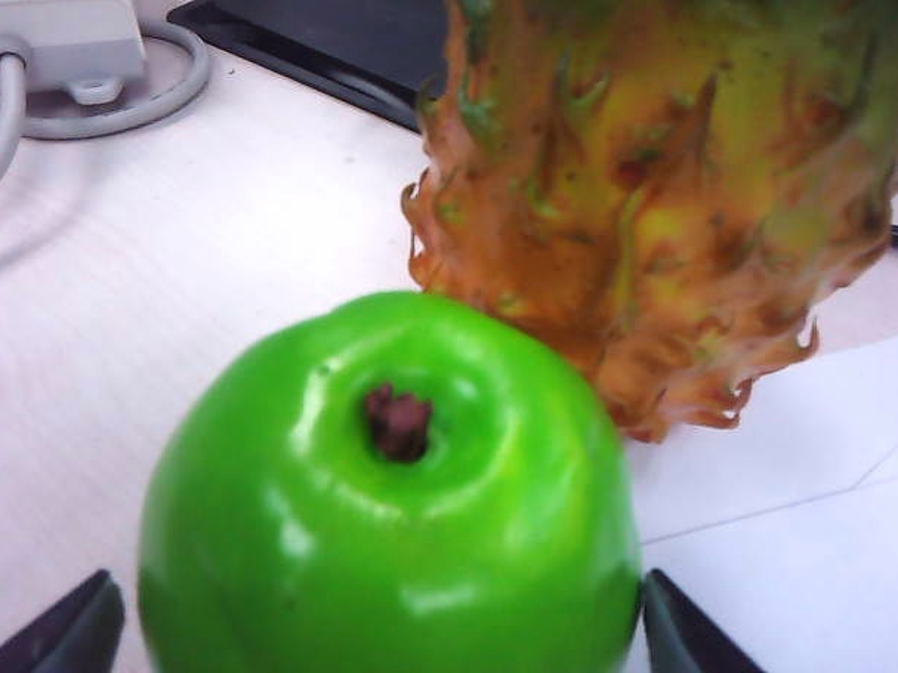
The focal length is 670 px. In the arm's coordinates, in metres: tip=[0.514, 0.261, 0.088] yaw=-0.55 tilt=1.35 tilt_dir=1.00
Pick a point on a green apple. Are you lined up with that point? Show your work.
Green apple: pixel (391, 525)
Spot straight below the gripper: (379, 577)
Error right in the picture ≈ 0.001 m
Error up in the picture ≈ -0.004 m
Picture right, in the arm's axes = (cos(yaw), sin(yaw)) = (cos(-0.55), sin(-0.55)) = (0.853, -0.523)
Picture up, in the arm's axes = (-sin(yaw), cos(yaw)) = (0.523, 0.853)
Move = error right * picture right + error up * picture up = 0.001 * (0.853, -0.523) + (-0.004) * (0.523, 0.853) = (-0.001, -0.004) m
New position = tip + move = (0.514, 0.261) + (-0.001, -0.004) = (0.513, 0.257) m
Length of the move = sqrt((-0.001)^2 + (-0.004)^2) = 0.004 m
Lined up (within 0.02 m)? 0.004 < 0.02, so yes
